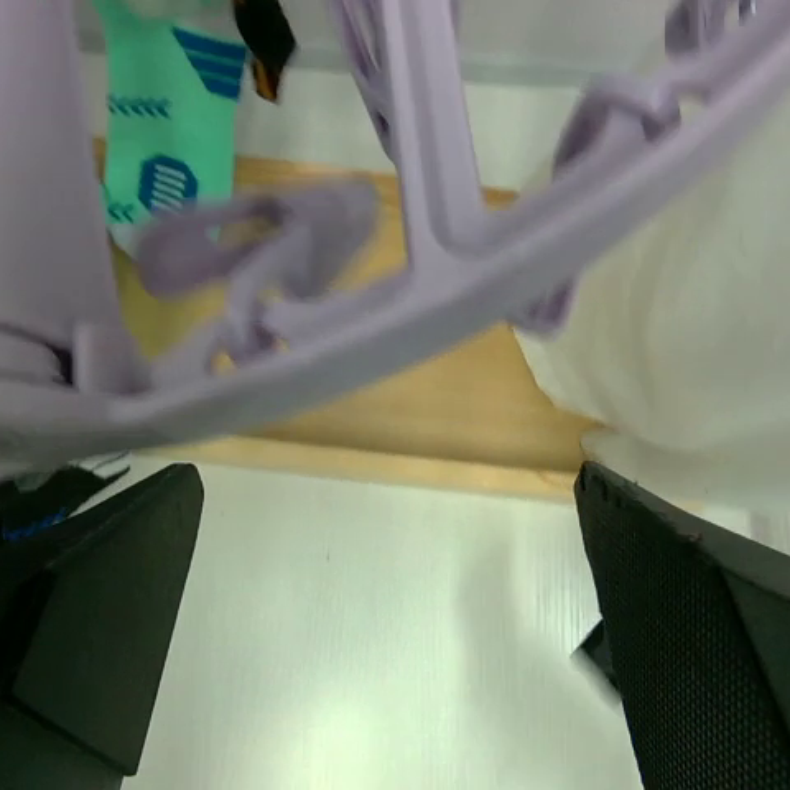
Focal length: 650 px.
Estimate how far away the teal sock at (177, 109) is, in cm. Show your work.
Real span ~ 9.1 cm
Edge pixels: (109, 113), (236, 107)
Span in the image = sqrt((236 - 109)**2 + (113 - 107)**2) = 127 px
Depth = focal length * real span / span in the image = 650 * 9.1 / 127 = 46.6 cm
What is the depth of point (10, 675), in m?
0.077
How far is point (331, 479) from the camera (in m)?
0.497
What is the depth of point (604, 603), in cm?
13.0
